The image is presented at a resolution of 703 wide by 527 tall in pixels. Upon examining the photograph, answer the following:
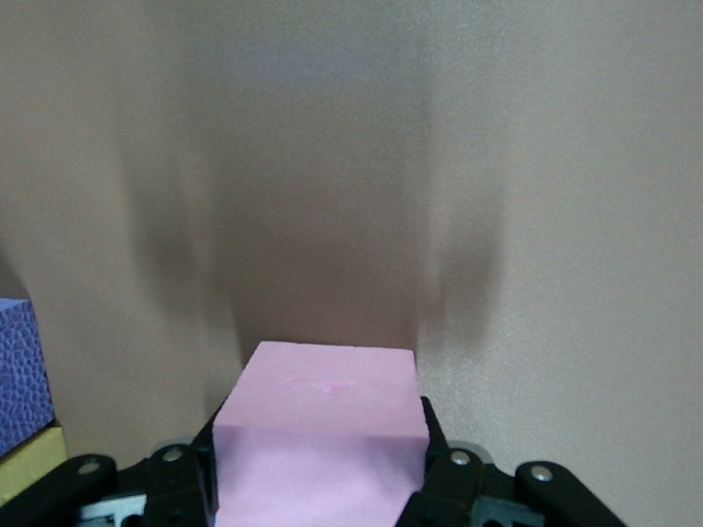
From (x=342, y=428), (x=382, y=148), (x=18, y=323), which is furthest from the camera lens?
(x=18, y=323)

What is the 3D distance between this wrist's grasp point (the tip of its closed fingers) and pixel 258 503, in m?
0.047

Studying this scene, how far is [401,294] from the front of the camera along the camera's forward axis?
16.6cm

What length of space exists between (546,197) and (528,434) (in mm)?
96

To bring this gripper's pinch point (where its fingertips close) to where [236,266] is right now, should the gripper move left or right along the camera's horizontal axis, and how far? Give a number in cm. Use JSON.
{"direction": "left", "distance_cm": 3.7}

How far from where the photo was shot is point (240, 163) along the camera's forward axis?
162mm

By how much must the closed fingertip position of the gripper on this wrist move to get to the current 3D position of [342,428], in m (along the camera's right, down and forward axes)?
(0.007, -0.018, -0.047)

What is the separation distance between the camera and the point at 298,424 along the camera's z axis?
11.8 cm

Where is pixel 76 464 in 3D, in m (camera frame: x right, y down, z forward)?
(-0.068, 0.048, 0.104)

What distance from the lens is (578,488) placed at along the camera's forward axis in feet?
0.330

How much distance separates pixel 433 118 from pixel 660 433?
152mm

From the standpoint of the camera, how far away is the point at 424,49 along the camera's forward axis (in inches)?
5.78

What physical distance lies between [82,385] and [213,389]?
0.062 metres

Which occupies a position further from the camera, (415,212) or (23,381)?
(23,381)

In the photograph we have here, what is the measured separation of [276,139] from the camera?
0.520 ft

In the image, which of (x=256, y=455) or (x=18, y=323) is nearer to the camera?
(x=256, y=455)

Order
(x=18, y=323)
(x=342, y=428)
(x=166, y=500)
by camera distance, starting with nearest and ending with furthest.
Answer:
(x=166, y=500)
(x=342, y=428)
(x=18, y=323)

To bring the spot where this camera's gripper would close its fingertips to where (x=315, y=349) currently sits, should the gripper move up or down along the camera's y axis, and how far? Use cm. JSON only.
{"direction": "up", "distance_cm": 3.0}

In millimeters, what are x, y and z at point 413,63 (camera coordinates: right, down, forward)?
(20, -72, 148)

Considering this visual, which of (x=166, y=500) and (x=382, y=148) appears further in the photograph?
(x=382, y=148)

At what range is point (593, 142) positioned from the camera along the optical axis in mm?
147

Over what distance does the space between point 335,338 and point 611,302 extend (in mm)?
106

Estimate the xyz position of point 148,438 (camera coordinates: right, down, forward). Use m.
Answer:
(-0.094, 0.078, 0.193)

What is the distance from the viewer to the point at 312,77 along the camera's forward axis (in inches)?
6.01

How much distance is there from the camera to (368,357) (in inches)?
6.38

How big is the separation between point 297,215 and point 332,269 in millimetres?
25

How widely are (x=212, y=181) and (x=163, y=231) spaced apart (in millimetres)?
30
